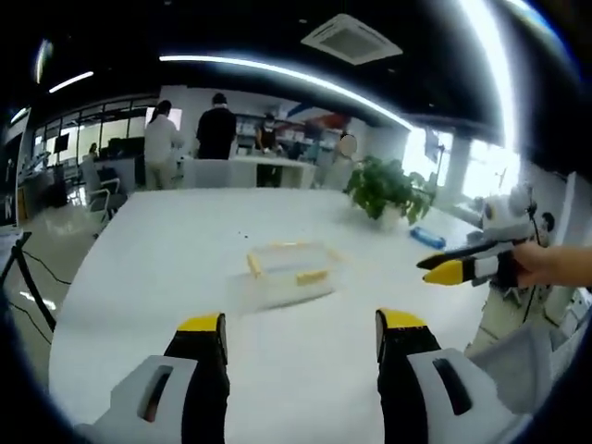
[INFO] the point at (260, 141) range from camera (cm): 337
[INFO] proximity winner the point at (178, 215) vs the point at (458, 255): point at (458, 255)
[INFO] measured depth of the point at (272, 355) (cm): 23
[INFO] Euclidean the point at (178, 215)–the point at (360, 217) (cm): 78
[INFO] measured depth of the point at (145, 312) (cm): 23
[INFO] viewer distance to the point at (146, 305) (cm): 25
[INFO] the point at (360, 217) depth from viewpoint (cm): 91
